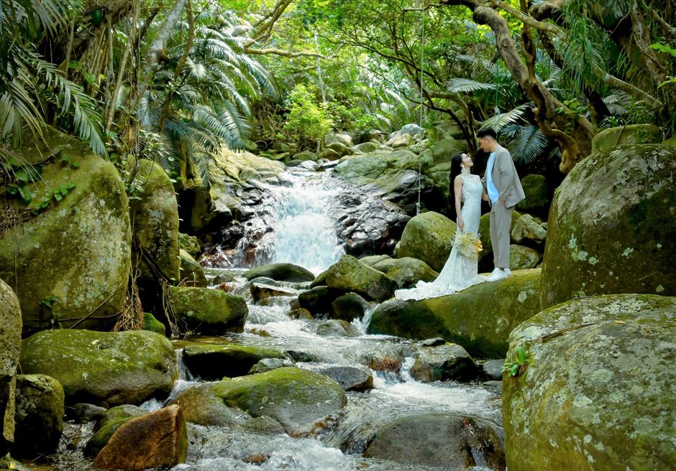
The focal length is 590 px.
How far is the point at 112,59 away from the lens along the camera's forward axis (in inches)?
319

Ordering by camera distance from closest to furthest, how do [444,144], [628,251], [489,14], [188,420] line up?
1. [628,251]
2. [188,420]
3. [489,14]
4. [444,144]

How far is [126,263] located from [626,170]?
5675mm

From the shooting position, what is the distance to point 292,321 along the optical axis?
1068cm

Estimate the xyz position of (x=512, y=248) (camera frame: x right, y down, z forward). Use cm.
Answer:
(376, 29, 1275)

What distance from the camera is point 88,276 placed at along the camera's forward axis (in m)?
6.89

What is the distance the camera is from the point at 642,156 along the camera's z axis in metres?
4.77

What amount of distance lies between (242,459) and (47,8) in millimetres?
4736

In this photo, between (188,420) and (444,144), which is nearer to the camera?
(188,420)

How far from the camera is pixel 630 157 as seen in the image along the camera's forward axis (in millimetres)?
4824

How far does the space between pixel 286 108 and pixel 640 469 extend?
2667cm

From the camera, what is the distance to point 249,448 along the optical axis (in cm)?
495

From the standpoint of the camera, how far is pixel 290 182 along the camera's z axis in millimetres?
21094

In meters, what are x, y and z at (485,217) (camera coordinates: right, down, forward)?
(3.30, -0.41, 13.25)

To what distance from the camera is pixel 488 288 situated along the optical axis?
8.53m

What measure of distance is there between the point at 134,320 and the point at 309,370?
8.61 feet

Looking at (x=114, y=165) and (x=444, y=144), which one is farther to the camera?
(x=444, y=144)

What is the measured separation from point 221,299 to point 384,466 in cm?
528

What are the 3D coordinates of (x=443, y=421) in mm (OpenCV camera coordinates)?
(878, 1555, 4926)

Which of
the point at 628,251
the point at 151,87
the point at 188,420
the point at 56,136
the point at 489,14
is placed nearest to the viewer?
the point at 628,251

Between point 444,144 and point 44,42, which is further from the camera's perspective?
point 444,144

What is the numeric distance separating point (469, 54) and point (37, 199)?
14511 mm

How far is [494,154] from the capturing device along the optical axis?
347 inches
